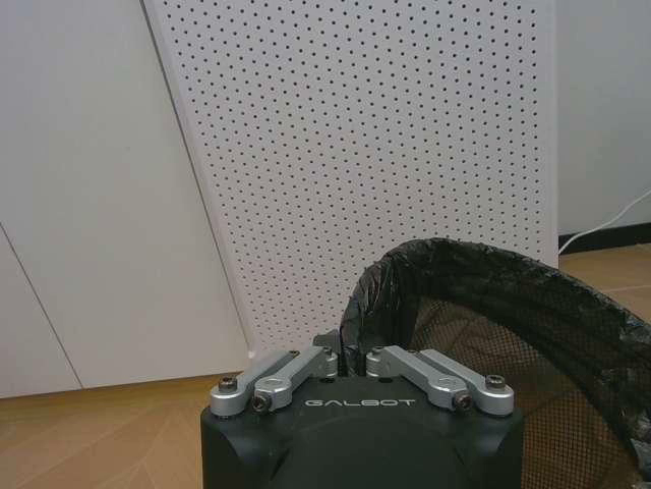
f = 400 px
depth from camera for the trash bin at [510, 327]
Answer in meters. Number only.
0.28
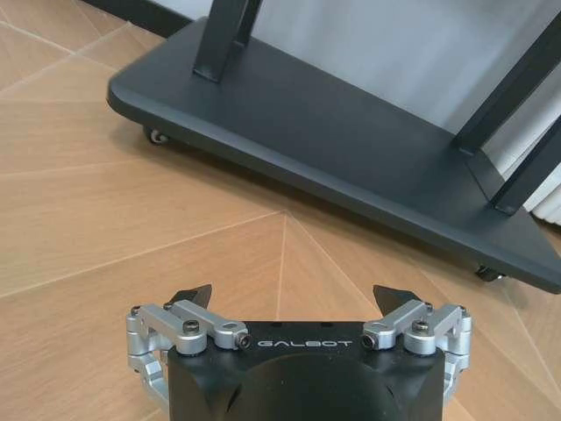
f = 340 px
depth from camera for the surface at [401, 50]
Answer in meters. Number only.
0.75
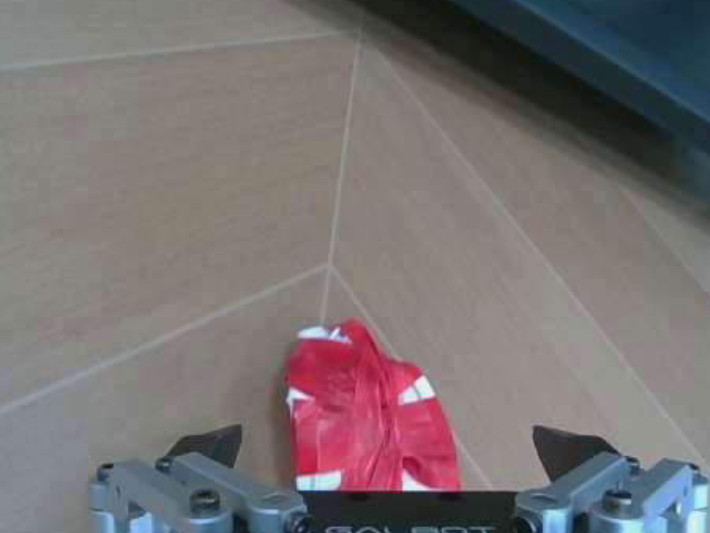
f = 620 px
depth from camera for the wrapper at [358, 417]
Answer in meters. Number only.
0.22
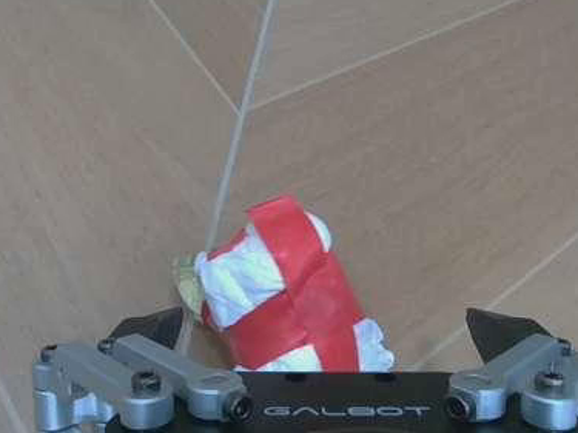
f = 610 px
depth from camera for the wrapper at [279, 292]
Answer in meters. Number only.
0.19
